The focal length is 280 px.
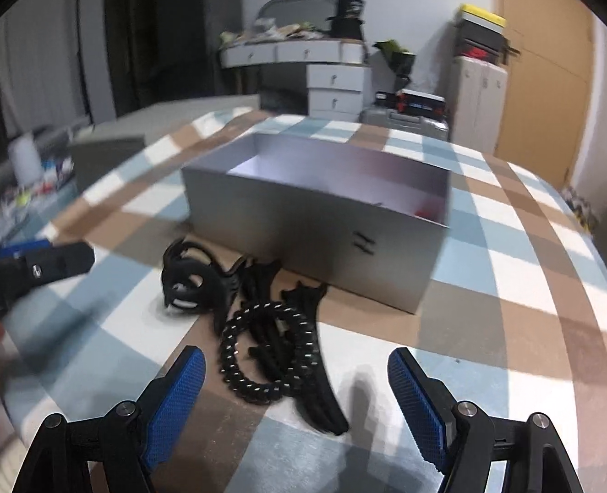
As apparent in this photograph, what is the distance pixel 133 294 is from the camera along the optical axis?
0.570 feet

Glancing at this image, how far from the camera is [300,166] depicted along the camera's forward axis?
0.831 ft

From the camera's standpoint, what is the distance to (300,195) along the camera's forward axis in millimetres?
155

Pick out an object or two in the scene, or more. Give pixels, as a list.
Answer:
- black coil hair tie (265,353)

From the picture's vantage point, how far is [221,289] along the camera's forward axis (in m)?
0.142

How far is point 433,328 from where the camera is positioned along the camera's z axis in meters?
0.153

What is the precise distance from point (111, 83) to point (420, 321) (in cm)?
309.7

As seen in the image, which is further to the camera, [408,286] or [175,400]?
[408,286]

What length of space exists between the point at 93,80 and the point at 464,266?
10.943 ft

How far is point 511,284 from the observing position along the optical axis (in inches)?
7.17

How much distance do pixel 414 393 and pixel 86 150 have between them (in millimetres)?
741

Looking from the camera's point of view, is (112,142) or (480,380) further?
(112,142)

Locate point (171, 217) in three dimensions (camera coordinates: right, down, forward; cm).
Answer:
(-12.9, -3.0, 25.5)

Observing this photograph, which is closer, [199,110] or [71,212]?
[71,212]

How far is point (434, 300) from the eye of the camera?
0.563 ft

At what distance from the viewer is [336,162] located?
23.5cm

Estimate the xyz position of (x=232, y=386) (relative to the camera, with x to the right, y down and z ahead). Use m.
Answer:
(-0.034, 0.067, 0.122)

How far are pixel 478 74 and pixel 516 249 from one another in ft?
4.891
